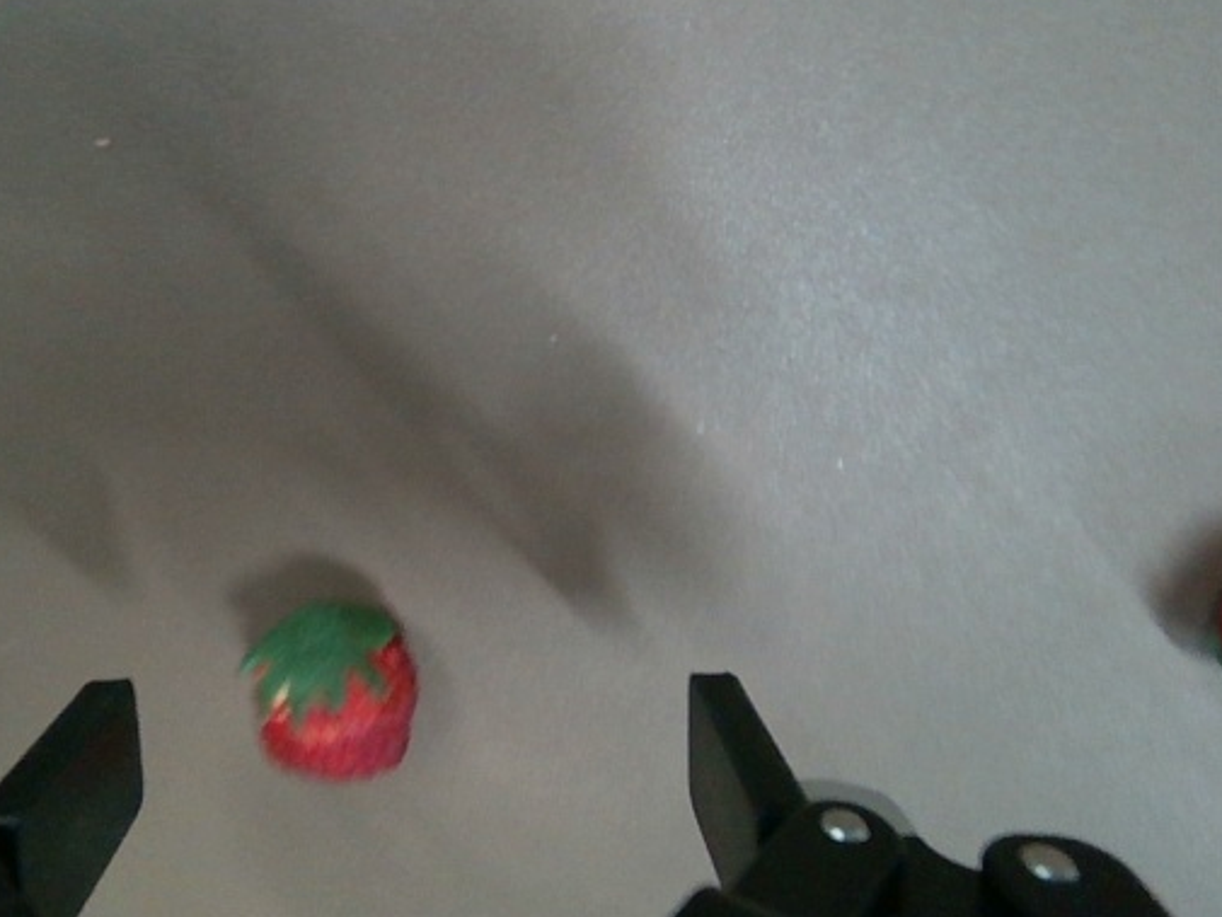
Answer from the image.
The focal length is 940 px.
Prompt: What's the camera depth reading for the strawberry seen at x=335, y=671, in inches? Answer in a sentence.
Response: The estimated depth of the strawberry seen at x=335, y=671 from the camera is 6.6 inches.

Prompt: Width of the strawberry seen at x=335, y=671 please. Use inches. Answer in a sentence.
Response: From the image, the width of the strawberry seen at x=335, y=671 is estimated at 1.1 inches.

